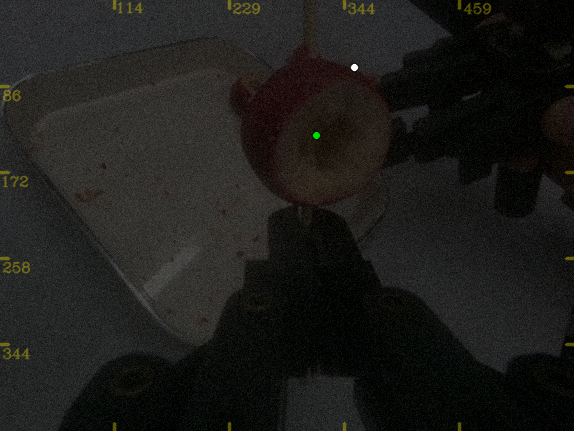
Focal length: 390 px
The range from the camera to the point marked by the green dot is 0.08 metres.
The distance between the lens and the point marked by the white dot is 0.32 metres.
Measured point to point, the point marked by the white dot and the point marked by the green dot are 0.27 metres apart.
